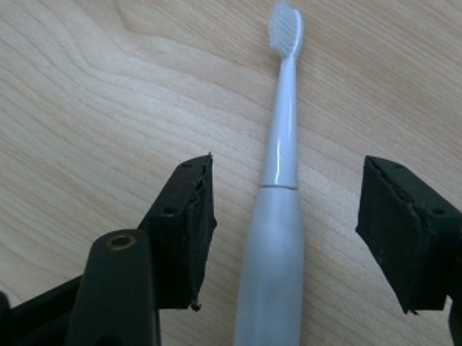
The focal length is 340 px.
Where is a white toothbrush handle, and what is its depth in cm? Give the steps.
Location: (268, 314)
Opposite edges: (244, 265), (303, 270)
Size in the image = √((303 − 244)² + (270 − 265)²) = 59 px
True size ≈ 2.3 cm
Depth = focal length × true size ÷ size in the image = 340 × 2.3 ÷ 59 = 13.3 cm
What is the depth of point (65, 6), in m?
0.16
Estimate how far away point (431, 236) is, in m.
0.07
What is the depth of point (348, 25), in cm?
16.5
